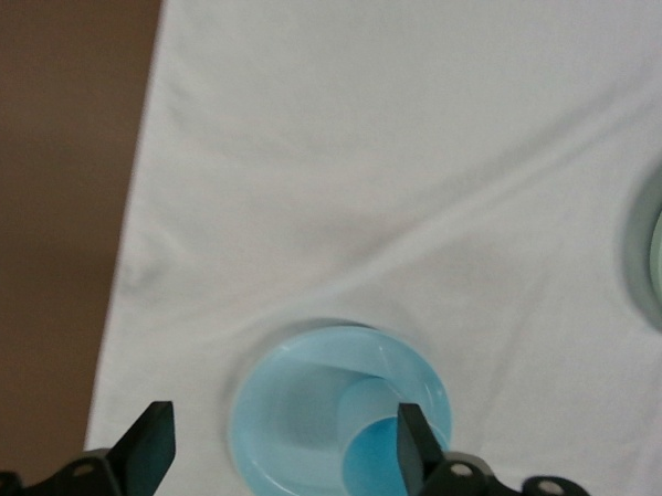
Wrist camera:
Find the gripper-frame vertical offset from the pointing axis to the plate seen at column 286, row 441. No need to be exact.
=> 10cm down.
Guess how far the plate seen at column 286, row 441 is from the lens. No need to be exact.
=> 36cm.
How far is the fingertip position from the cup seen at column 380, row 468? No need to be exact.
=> 20cm.
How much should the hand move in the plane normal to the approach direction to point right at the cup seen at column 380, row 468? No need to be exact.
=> 6cm right / 11cm down.
